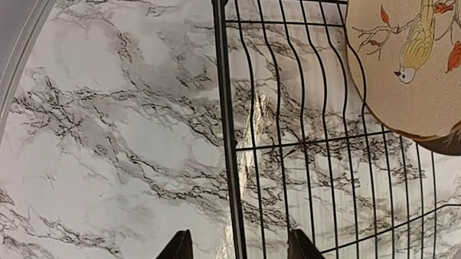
The tan plate at (412,18) gets reached by a sideways scan starting at the image centre if the scan goes which way, left or right?
[1] left
[2] right

2

From which side should air be blown at the bird at (419,40) to move it toward the photo's middle, left or right?
[1] left
[2] right

2

Suppose the picture is rotated 270 degrees clockwise. Is the bird at (419,40) then in the top or bottom half?
[1] bottom
[2] top

2

Was the camera aimed too far right to have the tan plate at (412,18) centred?
[1] no
[2] yes

1

